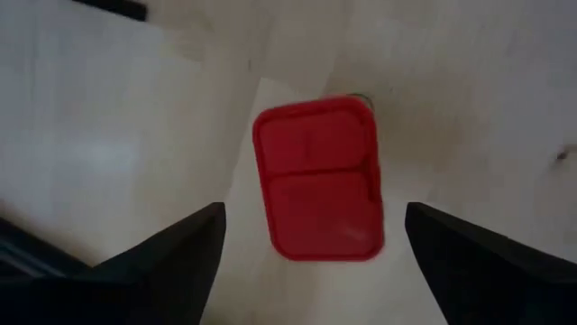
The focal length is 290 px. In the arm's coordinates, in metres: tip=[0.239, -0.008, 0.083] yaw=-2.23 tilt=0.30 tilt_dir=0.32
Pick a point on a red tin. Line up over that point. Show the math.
Red tin: pixel (320, 179)
Spot straight below the gripper: (320, 208)
Gap right in the image ≈ -0.001 m
Gap up in the image ≈ 0.012 m
Image right, in the arm's axes = (cos(yaw), sin(yaw)) = (cos(-2.23), sin(-2.23)) = (-0.612, -0.790)
Image up, in the arm's axes = (-sin(yaw), cos(yaw)) = (0.790, -0.612)
Move = gap right * image right + gap up * image up = -0.001 * (-0.612, -0.790) + 0.012 * (0.790, -0.612) = (0.010, -0.007) m
New position = tip + move = (0.239, -0.008) + (0.010, -0.007) = (0.249, -0.015) m
Distance to move = sqrt(0.010^2 + (-0.007)^2) = 0.012 m
Lined up already (within 0.02 m)? 0.012 < 0.02, so yes
